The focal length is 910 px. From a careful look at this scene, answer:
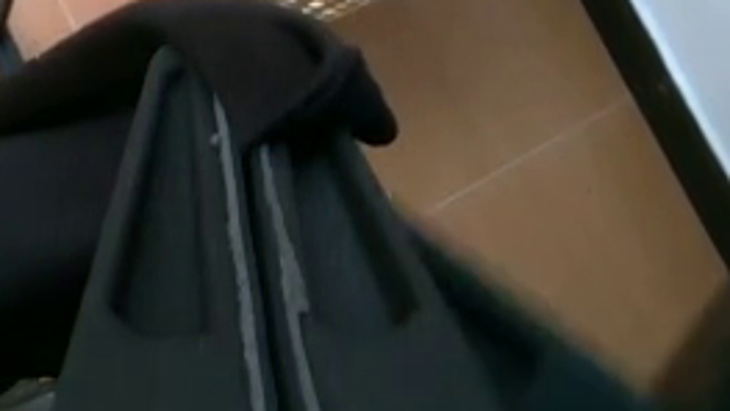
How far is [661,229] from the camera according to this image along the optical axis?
1.64m

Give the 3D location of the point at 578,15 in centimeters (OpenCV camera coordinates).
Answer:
(35.8, -33.2, 165.0)

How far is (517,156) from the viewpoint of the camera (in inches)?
60.49

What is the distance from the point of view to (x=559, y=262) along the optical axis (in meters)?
1.54

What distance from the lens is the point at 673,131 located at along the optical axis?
166.0 centimetres

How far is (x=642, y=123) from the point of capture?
1668mm

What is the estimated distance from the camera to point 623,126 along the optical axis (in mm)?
1648

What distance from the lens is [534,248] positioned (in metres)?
1.52

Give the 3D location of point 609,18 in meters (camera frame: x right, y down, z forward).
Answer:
(0.408, -0.326, 1.653)

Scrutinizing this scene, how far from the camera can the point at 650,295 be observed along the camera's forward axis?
1604mm

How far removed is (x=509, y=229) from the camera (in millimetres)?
1506
